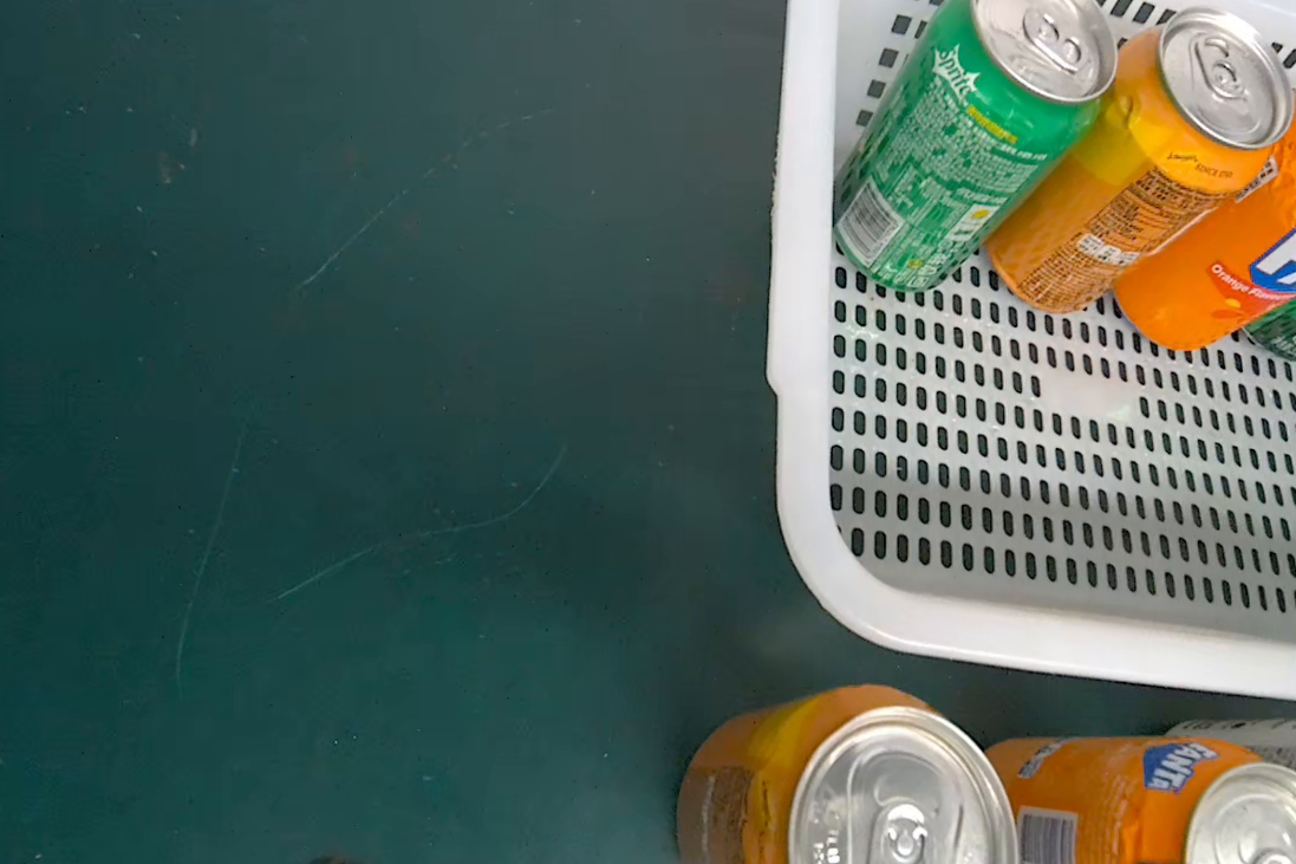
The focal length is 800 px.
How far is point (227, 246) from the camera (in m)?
0.292
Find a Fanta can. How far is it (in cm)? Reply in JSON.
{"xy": [1190, 804], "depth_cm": 19.4}
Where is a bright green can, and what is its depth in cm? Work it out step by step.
Location: (1009, 71)
Opposite edges: (904, 64), (1032, 184)
Size in pixels = √((1032 - 904)² + (184 - 64)²) = 175 px
True size ≈ 5.9 cm
Distance from the camera = focal length × true size / size in pixels = 800 × 5.9 / 175 = 27.0 cm
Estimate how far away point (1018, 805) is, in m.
0.245
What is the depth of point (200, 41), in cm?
31.4
